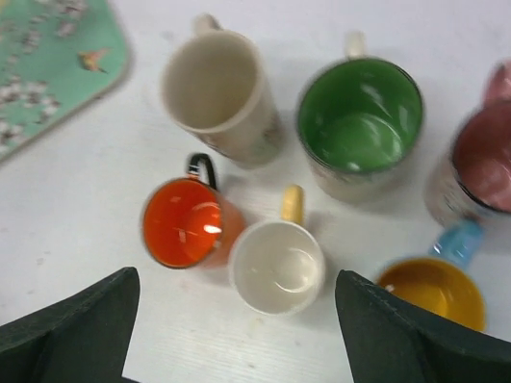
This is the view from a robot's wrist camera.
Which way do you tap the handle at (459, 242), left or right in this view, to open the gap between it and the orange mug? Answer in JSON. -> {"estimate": "right"}
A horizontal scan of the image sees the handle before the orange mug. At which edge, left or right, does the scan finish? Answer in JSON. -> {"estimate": "left"}
